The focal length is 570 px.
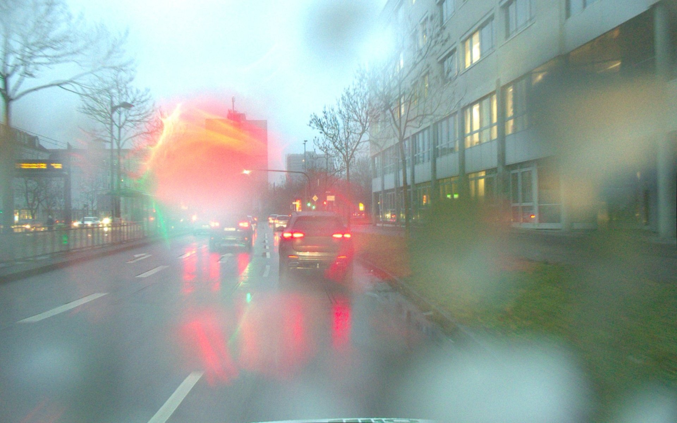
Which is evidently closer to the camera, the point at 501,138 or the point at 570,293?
the point at 570,293

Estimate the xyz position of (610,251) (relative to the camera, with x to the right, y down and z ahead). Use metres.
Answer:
(6.56, 1.01, 14.01)

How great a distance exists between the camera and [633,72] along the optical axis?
21.5 metres

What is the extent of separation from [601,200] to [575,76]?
665cm

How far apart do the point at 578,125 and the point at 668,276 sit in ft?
41.3

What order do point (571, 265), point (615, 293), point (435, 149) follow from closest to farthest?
point (615, 293)
point (571, 265)
point (435, 149)

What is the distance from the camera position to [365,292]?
43.2 feet

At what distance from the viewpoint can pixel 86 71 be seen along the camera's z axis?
16214 millimetres

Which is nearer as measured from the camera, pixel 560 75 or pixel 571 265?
pixel 571 265

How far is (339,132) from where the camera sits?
31.1 metres

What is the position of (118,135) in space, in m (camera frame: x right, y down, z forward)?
(-11.51, -3.51, 29.05)

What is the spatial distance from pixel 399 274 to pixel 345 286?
52.0 inches

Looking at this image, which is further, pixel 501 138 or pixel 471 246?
pixel 501 138

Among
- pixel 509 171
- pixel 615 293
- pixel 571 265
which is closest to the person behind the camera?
pixel 615 293

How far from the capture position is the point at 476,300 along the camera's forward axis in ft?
29.2

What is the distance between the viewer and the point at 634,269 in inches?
391

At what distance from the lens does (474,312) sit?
316 inches

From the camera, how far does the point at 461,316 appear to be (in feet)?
26.2

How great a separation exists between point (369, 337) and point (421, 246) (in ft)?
21.2

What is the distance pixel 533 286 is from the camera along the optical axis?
30.6 ft

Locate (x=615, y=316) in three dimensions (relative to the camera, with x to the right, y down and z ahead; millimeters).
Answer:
(3219, 1225, 6763)

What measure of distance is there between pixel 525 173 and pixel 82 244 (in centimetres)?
1931

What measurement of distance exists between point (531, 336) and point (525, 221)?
2005 cm
